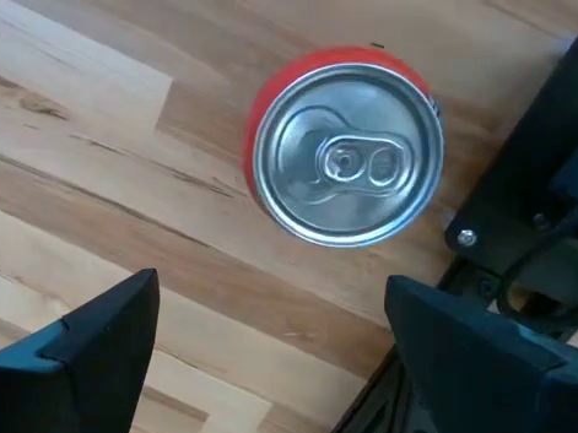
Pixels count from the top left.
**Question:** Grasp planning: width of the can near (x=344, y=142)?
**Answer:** 5.8 cm

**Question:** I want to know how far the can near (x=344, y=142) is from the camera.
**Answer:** 11.7 cm

